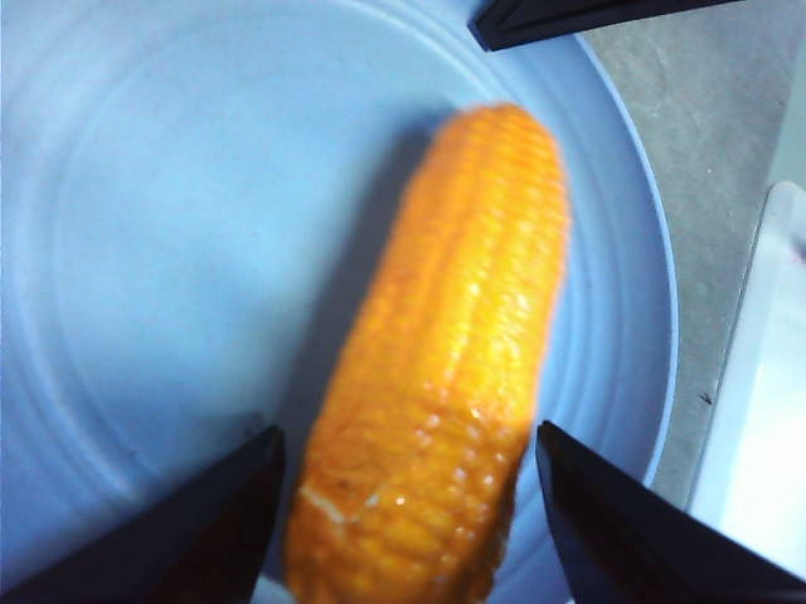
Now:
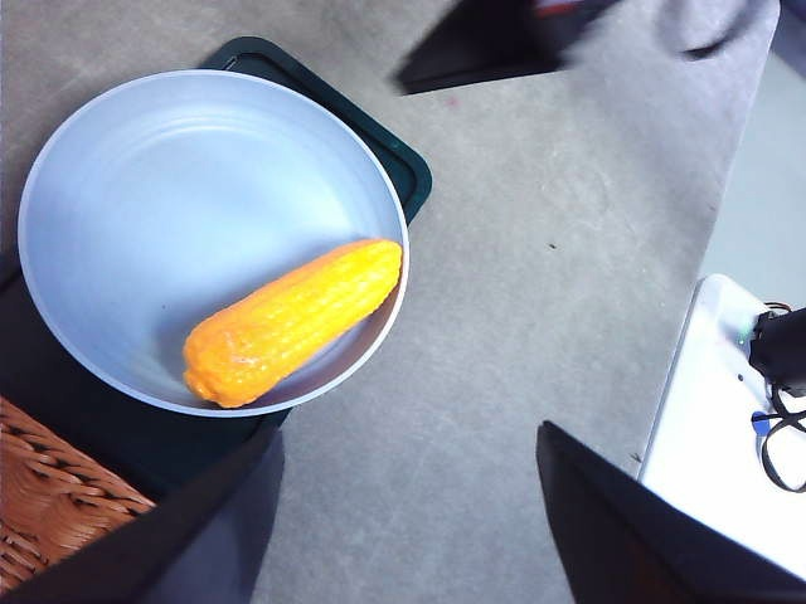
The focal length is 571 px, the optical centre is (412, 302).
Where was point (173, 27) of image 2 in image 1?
out of view
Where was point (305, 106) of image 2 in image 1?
out of view
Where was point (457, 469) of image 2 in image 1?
hidden
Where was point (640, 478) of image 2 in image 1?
[711, 424]
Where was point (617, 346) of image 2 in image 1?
[681, 262]
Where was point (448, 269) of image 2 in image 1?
hidden
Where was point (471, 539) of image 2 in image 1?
hidden
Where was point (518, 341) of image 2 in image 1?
hidden
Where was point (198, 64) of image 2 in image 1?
out of view
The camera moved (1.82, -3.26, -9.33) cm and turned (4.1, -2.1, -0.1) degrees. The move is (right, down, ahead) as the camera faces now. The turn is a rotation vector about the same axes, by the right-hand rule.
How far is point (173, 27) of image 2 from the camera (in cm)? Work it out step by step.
Same point in image 1: out of view, so can't triangulate
Depth by eye: about 37.1 cm
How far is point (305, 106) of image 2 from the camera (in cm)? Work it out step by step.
Same point in image 1: out of view, so can't triangulate
Depth by eye: about 34.5 cm
